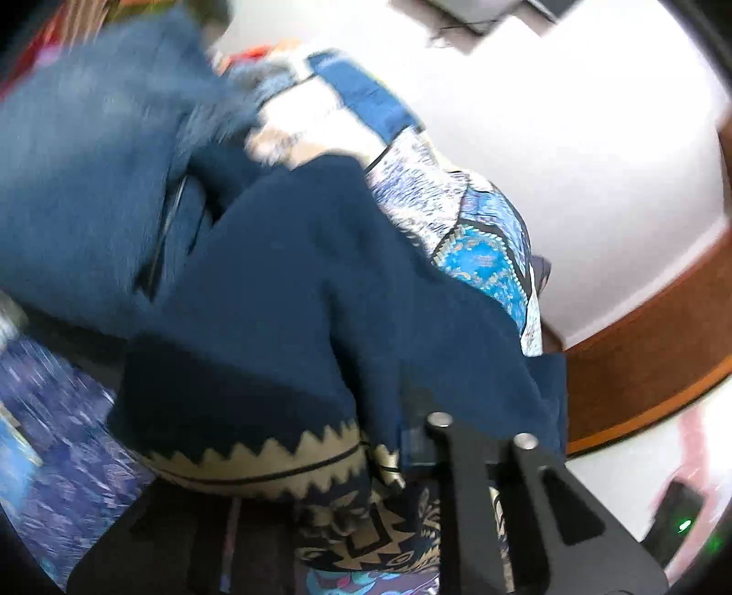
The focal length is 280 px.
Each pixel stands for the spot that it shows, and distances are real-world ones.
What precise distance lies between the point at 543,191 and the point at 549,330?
42.63 inches

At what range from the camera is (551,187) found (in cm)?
104.3

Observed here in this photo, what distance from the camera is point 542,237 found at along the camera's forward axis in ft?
4.086

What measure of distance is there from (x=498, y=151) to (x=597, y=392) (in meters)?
1.545

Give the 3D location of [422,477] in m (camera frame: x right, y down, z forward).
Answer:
(0.016, 0.052, 0.067)

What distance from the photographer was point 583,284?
1352 mm

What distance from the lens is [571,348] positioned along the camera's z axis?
64.34 inches

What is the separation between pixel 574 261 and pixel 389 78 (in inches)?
53.14

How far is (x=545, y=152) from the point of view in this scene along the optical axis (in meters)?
0.937

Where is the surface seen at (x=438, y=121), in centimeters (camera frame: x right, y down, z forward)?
(31.2, -74.6, 100.7)

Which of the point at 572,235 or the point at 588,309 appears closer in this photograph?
the point at 572,235

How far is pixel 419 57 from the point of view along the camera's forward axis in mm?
807

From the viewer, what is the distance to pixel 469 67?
0.783 metres

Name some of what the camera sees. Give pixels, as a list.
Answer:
- garment [284,293]

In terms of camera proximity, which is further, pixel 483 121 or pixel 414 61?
pixel 483 121

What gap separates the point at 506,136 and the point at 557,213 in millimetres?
480

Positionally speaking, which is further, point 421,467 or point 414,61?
point 414,61

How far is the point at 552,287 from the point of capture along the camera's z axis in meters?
1.451
